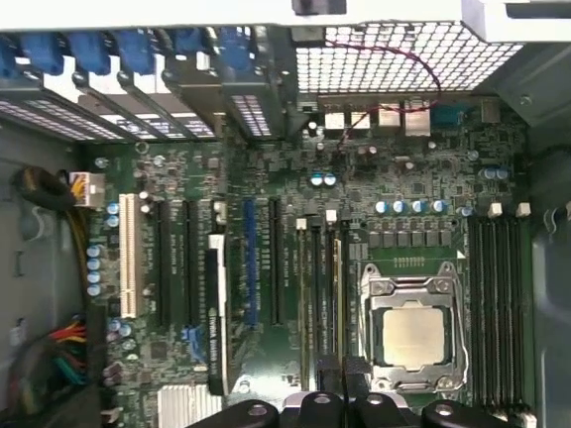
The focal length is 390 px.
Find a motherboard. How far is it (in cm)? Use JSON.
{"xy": [221, 234], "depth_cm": 22.7}
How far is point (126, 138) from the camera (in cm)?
27.0
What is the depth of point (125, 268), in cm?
26.7
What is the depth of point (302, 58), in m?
0.20
